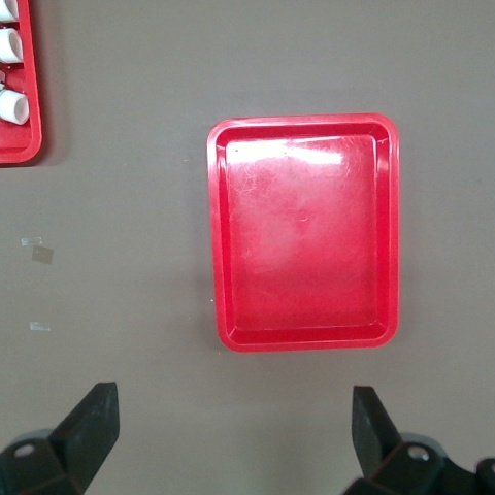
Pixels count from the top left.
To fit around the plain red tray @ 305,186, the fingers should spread 26.1 cm.
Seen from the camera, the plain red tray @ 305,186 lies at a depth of 58.2 cm.
